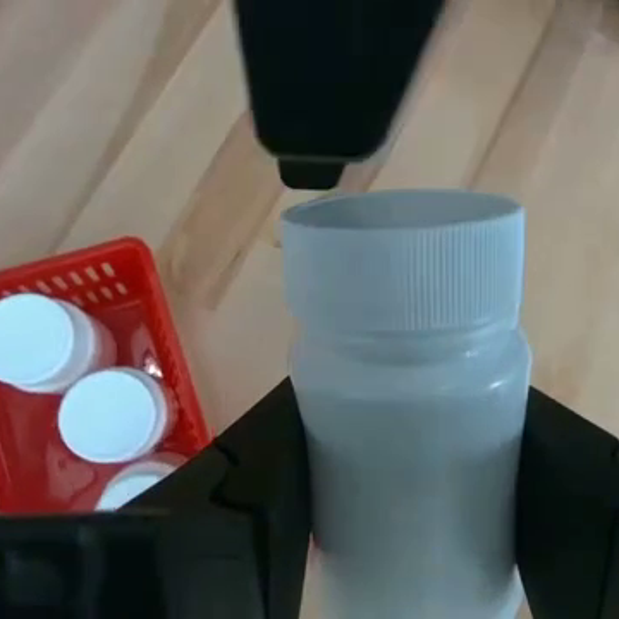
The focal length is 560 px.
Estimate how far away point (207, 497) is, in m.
0.06
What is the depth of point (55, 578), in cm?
3.6
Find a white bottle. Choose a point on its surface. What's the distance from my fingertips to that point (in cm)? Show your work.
Where the fingertips would meet: at (413, 401), depth ≈ 10.9 cm
White bottle: at (43, 343), depth ≈ 21.4 cm
Ahead = object depth − fingertip depth = 21.4 − 10.9 = 10.5 cm
Right of the fingertips ≈ -13.2 cm
Down from the fingertips ≈ -0.4 cm
Total distance = √(ahead² + right² + down²) = √(10.5² + (-13.2)² + (-0.4)²) = 16.9 cm
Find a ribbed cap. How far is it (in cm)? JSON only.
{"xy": [403, 258], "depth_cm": 7.0}
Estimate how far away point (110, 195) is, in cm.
30.1
